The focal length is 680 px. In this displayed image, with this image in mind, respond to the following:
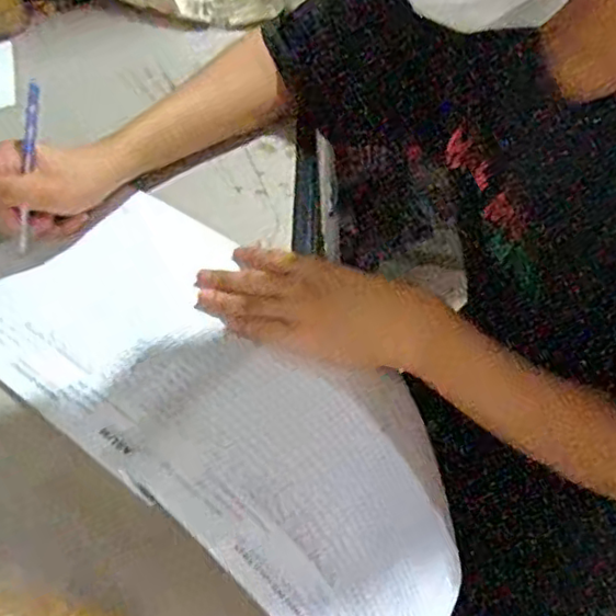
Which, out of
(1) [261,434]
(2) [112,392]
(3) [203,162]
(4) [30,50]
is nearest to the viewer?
(1) [261,434]

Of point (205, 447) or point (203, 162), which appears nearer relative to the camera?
point (205, 447)

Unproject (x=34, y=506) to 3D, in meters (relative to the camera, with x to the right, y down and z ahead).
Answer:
(-0.171, 0.125, 0.432)

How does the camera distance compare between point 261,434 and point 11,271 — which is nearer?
point 261,434

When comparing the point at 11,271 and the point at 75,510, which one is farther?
the point at 11,271

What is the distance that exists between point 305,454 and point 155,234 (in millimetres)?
263

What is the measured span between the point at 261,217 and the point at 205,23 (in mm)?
357

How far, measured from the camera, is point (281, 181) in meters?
0.647

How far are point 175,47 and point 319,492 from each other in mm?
608

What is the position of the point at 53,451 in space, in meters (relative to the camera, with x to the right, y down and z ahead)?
(-0.174, 0.098, 0.473)

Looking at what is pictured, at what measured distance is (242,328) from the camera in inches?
20.07

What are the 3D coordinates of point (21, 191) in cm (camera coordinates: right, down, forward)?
(-22.3, -9.0, 55.6)

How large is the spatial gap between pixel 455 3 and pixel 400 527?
328 mm

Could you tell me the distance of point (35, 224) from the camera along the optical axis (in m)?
0.574

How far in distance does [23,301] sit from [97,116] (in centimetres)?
25.9

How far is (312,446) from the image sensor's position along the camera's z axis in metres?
0.440

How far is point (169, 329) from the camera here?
52.8 cm

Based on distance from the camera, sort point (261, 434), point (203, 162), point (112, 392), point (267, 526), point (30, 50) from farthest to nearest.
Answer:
point (30, 50) > point (203, 162) > point (112, 392) > point (261, 434) > point (267, 526)

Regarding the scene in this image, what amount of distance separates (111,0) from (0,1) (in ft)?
0.412

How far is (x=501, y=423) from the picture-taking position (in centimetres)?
51.8

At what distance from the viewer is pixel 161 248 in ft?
1.934

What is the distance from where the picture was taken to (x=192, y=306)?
0.541m

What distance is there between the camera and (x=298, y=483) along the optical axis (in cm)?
42.1
